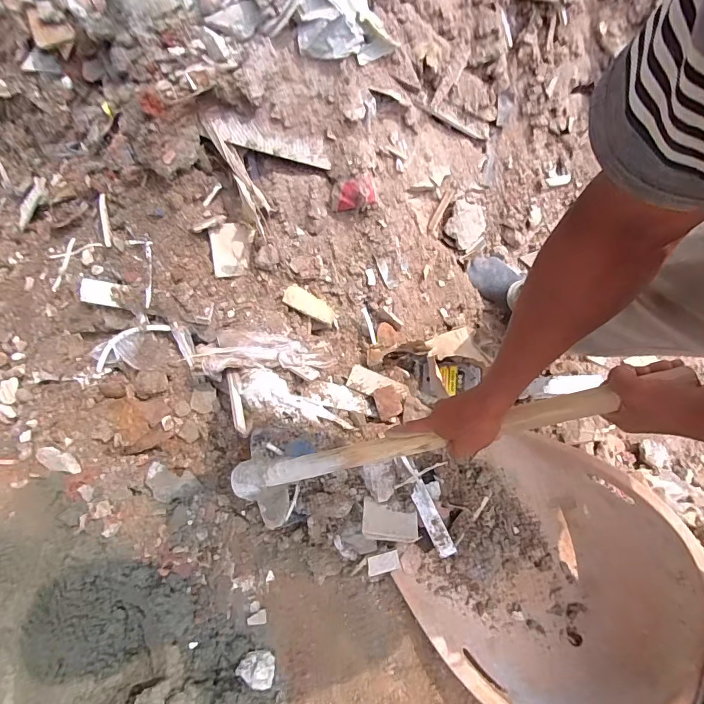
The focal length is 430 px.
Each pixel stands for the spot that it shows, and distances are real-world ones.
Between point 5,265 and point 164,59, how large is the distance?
58.4 cm

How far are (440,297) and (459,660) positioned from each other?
69.8cm

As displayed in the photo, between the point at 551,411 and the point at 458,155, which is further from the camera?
the point at 458,155

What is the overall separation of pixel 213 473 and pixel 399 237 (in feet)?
2.061

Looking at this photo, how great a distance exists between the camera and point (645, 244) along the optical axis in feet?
1.088

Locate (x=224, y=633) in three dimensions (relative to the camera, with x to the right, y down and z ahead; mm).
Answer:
(-226, 500, 753)

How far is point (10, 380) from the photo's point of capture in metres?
0.851

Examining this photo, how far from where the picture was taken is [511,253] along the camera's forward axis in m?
1.032

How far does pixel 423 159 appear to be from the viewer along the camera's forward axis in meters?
0.914

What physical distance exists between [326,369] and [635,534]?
2.086 feet

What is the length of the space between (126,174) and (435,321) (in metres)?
0.687

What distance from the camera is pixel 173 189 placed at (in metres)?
0.791

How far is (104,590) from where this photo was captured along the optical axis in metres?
0.741

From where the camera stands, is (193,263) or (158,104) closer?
(158,104)

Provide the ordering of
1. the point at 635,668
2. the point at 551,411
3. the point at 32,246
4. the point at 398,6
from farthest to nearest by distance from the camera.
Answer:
the point at 32,246, the point at 398,6, the point at 635,668, the point at 551,411

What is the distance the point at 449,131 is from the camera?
0.939m

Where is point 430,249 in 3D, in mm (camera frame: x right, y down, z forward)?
(178, -234, 968)

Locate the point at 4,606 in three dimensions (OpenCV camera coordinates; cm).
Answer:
(-61.5, 44.9, 75.1)

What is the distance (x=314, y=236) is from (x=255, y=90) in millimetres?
275

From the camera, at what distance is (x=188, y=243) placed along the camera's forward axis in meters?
0.840

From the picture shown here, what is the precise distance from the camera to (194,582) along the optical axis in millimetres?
779

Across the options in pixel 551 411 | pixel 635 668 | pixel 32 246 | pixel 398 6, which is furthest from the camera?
pixel 32 246

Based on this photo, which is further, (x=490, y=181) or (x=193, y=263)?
(x=490, y=181)
